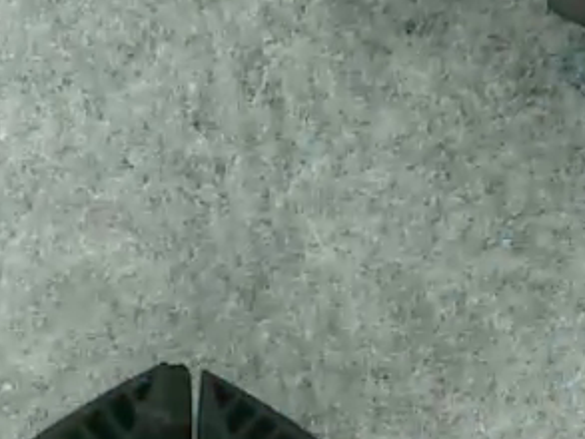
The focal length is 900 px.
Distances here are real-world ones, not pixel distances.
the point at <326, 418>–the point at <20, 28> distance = 12.8 centimeters
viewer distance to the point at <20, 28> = 21.3 centimeters
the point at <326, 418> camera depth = 24.4 centimeters
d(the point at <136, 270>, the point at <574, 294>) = 11.4 centimeters
